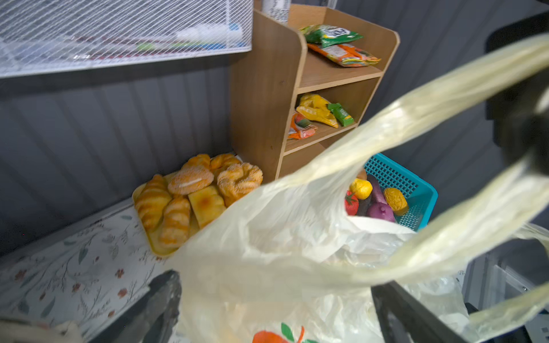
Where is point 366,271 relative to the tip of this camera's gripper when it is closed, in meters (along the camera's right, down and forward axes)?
(0.047, -0.004, 0.004)

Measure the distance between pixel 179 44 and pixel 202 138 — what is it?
1.005 feet

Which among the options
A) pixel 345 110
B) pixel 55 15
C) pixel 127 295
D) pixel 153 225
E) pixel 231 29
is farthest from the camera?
pixel 345 110

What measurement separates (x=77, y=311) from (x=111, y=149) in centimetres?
30.1

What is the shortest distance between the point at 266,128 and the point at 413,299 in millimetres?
433

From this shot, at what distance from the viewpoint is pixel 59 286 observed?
1.224 ft

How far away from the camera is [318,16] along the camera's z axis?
0.58m

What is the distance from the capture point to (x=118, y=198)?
1.705ft

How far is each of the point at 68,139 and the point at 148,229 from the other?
22.8 cm

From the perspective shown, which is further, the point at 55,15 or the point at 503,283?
the point at 503,283

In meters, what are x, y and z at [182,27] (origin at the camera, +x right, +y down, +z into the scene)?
(-0.151, -0.221, 0.315)

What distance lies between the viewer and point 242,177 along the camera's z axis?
0.53 m

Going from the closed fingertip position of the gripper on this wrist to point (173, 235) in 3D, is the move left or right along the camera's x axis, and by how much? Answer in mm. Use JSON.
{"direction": "left", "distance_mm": 223}

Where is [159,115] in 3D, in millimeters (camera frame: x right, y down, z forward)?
(-283, -129, 472)

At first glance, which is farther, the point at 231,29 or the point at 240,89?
the point at 240,89

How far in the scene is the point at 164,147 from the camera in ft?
1.74

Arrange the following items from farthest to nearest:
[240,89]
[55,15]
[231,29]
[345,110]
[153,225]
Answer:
1. [345,110]
2. [240,89]
3. [153,225]
4. [231,29]
5. [55,15]

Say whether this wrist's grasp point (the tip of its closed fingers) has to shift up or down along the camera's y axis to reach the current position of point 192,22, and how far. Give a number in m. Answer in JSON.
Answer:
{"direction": "up", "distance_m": 0.280}

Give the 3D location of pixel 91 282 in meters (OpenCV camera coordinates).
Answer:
(-0.369, 0.208, 0.385)

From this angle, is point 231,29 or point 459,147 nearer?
point 231,29

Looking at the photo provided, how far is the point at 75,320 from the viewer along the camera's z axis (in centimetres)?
34.5

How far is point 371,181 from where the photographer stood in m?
0.64

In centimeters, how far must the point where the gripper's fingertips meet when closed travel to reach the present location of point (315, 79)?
39.5

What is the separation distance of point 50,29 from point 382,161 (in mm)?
742

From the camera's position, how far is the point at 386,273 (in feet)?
0.29

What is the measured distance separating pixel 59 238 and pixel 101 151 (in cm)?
20.6

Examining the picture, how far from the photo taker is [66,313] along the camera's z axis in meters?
0.35
